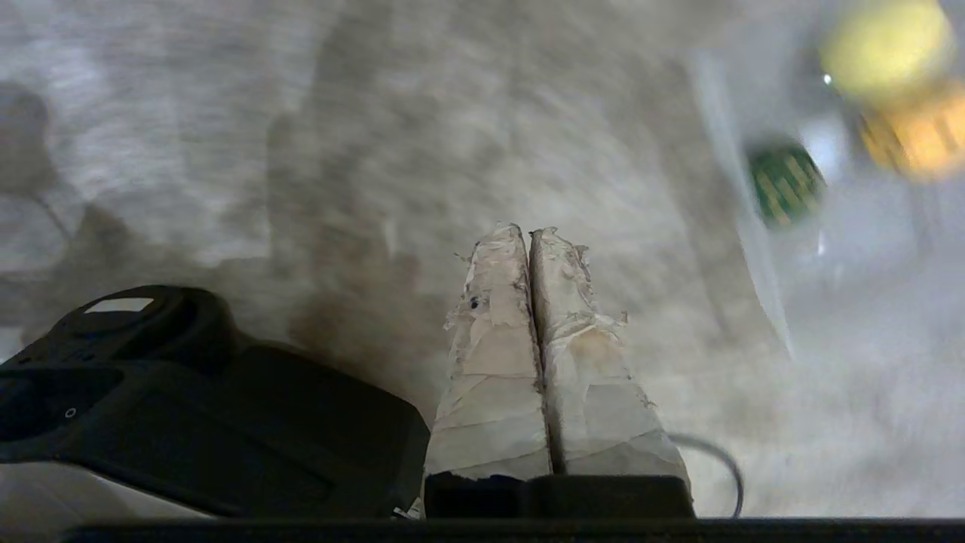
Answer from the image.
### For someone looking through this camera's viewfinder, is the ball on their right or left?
right

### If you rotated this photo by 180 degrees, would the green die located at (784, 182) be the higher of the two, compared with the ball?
yes

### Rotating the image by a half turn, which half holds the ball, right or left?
left

